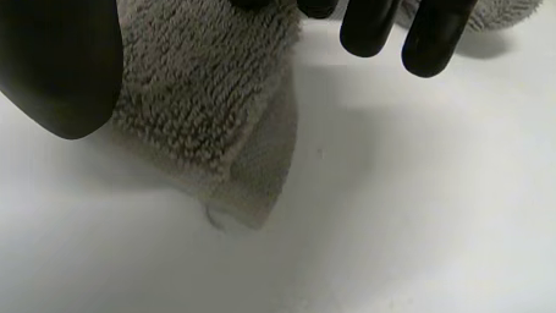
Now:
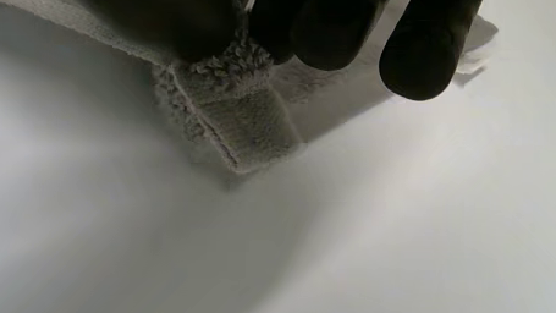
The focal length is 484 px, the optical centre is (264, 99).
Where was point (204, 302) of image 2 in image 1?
out of view
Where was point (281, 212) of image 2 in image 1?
out of view
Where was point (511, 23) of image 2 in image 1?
out of view
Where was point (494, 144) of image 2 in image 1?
out of view
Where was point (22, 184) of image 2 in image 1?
out of view
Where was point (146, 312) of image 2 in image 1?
out of view
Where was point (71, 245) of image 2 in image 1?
out of view
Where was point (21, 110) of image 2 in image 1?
out of view
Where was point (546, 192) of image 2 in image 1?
out of view
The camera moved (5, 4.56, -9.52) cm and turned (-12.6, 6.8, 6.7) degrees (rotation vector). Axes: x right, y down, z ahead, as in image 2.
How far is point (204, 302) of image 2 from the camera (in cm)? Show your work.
In image 1: out of view, so can't triangulate
Depth by eye ≈ 16.8 cm
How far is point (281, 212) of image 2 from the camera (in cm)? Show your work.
In image 1: out of view, so can't triangulate
Depth by eye ≈ 20.2 cm
